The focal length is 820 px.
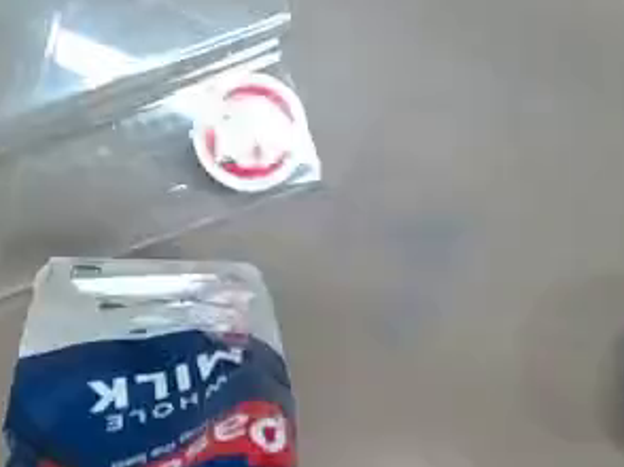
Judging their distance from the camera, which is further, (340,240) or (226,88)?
(340,240)

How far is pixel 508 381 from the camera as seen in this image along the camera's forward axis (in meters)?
0.55

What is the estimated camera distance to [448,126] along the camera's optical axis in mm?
528

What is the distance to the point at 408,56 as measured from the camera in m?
0.52

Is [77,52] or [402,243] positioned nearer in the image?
[77,52]

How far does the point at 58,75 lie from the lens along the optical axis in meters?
0.49

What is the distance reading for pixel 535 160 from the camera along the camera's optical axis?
539 mm

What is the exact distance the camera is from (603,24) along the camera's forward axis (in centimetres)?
53.5

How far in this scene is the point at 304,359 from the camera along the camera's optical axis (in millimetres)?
531

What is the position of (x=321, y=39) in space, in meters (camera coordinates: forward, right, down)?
(0.510, 0.004, -0.115)

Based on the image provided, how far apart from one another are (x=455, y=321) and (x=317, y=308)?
0.298 feet

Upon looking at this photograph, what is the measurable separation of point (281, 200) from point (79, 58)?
5.83 inches

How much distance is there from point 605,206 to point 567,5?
0.13 m

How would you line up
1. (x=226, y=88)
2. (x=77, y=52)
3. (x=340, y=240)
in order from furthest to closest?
(x=340, y=240)
(x=77, y=52)
(x=226, y=88)

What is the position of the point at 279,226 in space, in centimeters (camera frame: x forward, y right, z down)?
(51.9, -2.2, -0.4)

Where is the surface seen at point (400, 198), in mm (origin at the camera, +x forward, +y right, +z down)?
(529, 53, -21)

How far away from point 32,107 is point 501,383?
347 mm

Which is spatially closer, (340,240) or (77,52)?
(77,52)

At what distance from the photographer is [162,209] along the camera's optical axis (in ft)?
1.66

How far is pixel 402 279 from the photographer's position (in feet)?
1.75

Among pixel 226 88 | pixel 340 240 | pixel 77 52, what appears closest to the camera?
pixel 226 88

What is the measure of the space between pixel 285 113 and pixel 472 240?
0.623ft

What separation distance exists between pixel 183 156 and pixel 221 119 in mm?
114
